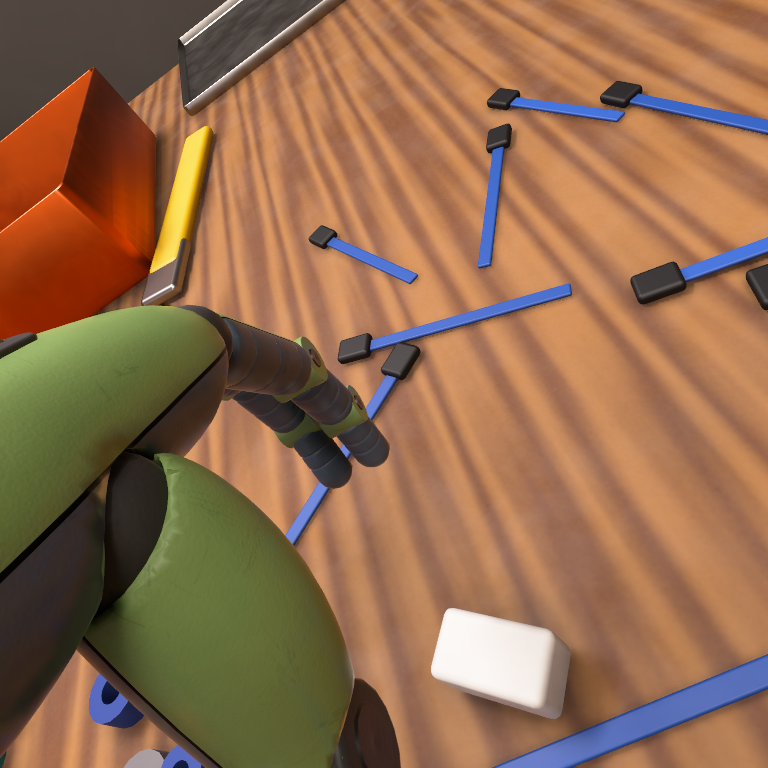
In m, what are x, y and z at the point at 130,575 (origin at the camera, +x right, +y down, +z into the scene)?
(-0.031, 0.024, 0.073)

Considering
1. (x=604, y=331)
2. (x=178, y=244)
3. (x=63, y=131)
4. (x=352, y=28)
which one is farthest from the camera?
(x=63, y=131)

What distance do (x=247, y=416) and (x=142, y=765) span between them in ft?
0.75

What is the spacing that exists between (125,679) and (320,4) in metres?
1.03

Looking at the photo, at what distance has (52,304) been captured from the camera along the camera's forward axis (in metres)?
0.68

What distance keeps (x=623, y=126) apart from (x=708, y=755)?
0.39 metres

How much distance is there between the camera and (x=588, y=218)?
0.40m

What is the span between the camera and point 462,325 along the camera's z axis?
39.5 cm

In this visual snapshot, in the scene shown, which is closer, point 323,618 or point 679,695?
point 323,618

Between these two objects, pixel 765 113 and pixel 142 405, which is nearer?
pixel 142 405

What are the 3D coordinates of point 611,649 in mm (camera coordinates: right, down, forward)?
(95, 111, 249)

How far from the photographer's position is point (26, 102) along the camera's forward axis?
2.09m

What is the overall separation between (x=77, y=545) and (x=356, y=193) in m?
0.54

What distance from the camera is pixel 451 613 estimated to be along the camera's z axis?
260 mm

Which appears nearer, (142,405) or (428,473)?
(142,405)

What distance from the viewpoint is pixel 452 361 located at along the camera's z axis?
38.4 cm

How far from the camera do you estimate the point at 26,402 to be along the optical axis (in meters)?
0.07

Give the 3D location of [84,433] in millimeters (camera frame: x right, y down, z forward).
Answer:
(-37, 6, 73)

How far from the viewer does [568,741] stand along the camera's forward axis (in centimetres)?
23.5

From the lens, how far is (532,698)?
226 mm

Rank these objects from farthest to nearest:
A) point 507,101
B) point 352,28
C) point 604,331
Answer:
point 352,28 → point 507,101 → point 604,331

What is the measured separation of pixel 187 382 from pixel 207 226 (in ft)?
2.11

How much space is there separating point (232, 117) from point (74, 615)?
36.22 inches
